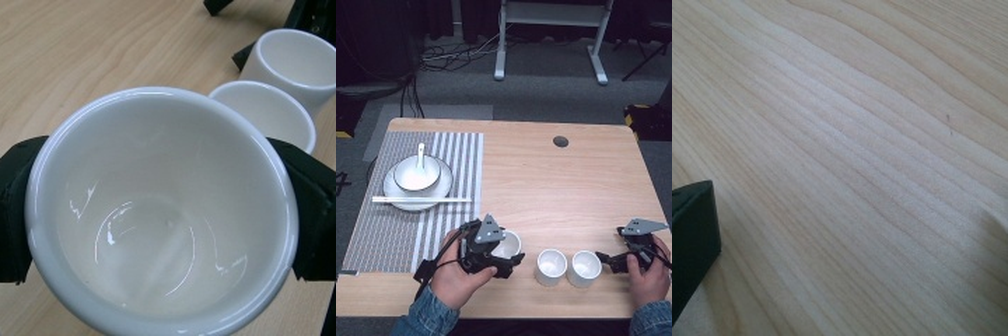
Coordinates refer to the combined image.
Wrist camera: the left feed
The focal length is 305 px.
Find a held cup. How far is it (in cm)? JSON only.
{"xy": [272, 112], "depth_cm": 18.6}
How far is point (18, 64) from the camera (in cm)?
27.7
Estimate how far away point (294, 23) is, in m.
0.26
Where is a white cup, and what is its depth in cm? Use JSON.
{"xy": [164, 231], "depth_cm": 10.3}
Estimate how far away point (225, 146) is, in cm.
9.4
